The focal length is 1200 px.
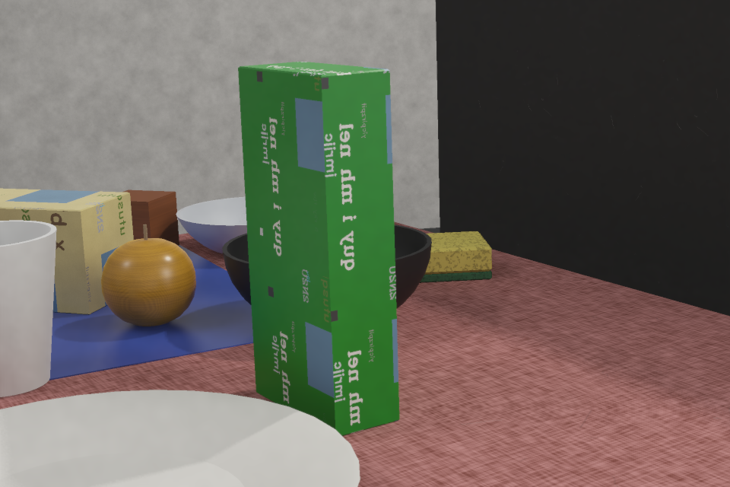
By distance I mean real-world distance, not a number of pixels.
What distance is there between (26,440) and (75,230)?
0.853ft

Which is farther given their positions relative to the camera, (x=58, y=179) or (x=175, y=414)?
(x=58, y=179)

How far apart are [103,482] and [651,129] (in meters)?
0.593

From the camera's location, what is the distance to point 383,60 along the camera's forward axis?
4.174m

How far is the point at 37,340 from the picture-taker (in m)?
0.678

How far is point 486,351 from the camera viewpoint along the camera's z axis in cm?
72.6

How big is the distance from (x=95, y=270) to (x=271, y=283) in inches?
9.67

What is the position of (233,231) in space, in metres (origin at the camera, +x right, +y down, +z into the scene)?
(-0.103, -0.009, 0.949)

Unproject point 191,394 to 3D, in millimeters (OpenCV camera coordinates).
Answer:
(-89, 77, 617)

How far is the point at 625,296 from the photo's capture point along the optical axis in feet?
2.741

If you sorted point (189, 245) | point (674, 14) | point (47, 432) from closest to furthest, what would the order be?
point (47, 432) < point (674, 14) < point (189, 245)

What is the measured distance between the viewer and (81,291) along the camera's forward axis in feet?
2.717

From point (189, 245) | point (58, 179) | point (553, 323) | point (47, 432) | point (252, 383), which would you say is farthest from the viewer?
point (58, 179)

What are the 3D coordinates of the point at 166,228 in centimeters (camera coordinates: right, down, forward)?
(-16.7, -1.3, 101.6)

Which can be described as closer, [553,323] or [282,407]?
[282,407]

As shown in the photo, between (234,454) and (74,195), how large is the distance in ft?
1.190

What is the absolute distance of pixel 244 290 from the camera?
0.759 metres

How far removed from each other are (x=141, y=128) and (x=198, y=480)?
3655mm

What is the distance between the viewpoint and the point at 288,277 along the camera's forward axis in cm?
61.6

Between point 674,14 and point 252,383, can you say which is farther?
point 674,14

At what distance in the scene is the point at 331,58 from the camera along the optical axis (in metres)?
4.146

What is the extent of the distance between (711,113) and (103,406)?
53.8 cm

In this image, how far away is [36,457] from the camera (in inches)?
22.55
